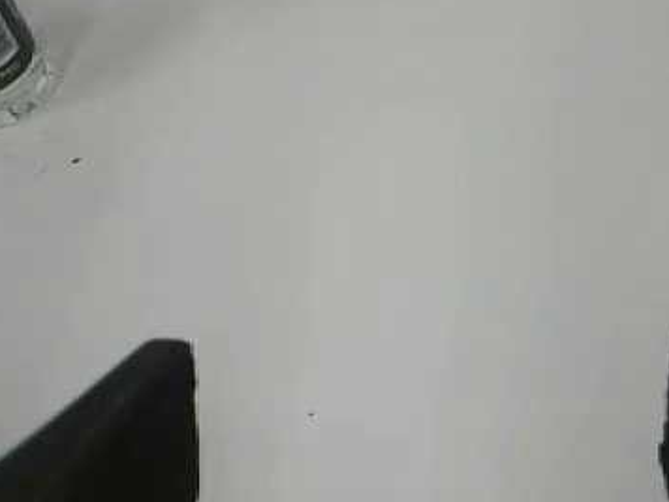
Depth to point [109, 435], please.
Somewhere near 3.8 inches.
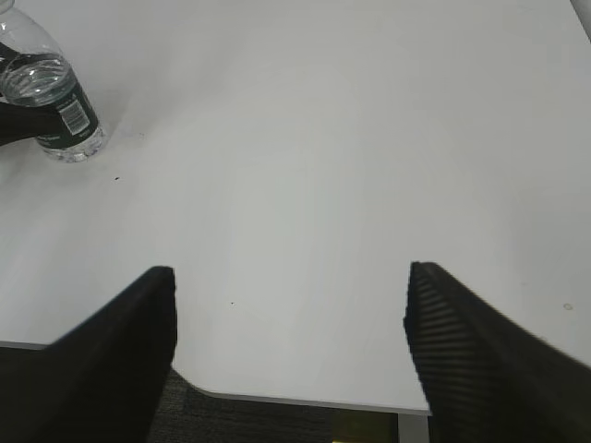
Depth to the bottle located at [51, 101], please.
Somewhere near 15.6 inches.
